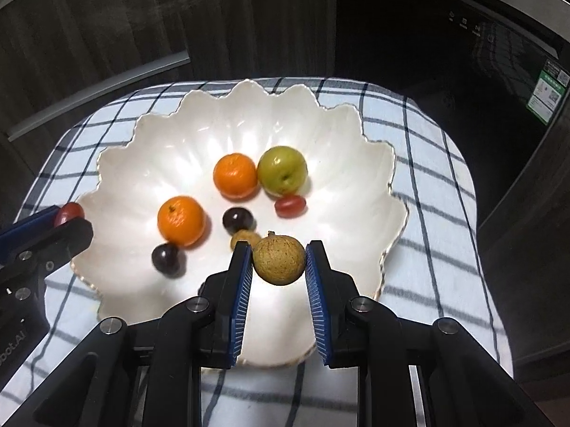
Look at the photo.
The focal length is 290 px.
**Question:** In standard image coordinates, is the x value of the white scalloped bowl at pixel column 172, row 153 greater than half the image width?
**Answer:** no

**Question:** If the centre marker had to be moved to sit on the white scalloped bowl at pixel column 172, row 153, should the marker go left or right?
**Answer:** left

